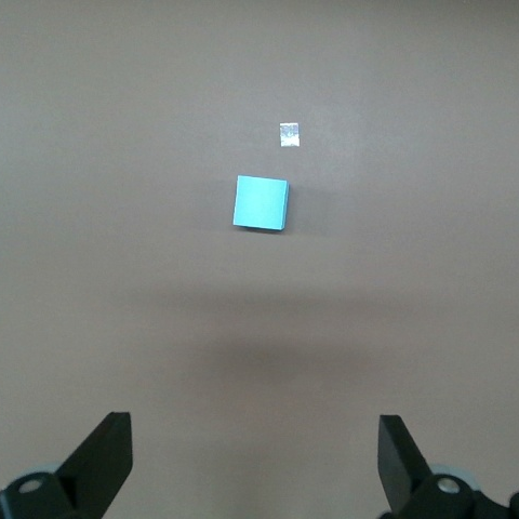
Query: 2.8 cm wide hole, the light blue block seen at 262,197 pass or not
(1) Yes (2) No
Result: 2
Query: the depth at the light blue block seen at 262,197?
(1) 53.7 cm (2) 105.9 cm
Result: 1
